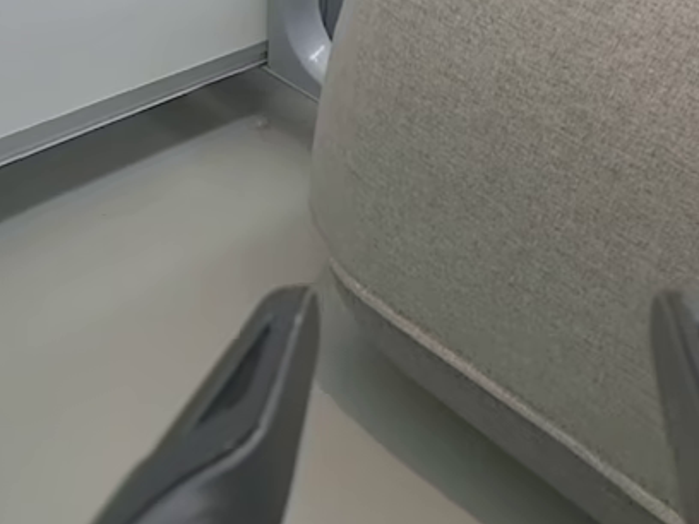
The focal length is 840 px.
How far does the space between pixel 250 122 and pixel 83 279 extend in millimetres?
225

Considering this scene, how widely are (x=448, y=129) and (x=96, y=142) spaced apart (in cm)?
42.3

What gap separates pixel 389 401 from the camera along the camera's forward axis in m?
0.536

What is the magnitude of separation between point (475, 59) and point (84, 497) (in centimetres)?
31.3

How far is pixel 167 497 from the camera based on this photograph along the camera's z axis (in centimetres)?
7.6

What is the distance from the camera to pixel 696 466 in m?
0.084

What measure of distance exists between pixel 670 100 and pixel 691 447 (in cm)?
22.7

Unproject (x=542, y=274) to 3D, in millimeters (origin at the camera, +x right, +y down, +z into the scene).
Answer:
(82, 5, 346)

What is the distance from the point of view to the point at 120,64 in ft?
1.993

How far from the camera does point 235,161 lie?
2.294 ft

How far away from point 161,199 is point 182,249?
0.189ft

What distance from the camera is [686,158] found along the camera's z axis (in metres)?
0.284

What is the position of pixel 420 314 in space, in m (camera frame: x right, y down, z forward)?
(0.037, 0.025, 0.417)

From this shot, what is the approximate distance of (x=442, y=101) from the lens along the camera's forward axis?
1.146 feet

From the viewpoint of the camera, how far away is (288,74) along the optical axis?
701mm

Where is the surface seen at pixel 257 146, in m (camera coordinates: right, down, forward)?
(-0.072, -0.098, 0.718)

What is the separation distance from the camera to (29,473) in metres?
0.476

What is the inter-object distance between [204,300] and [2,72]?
0.187m
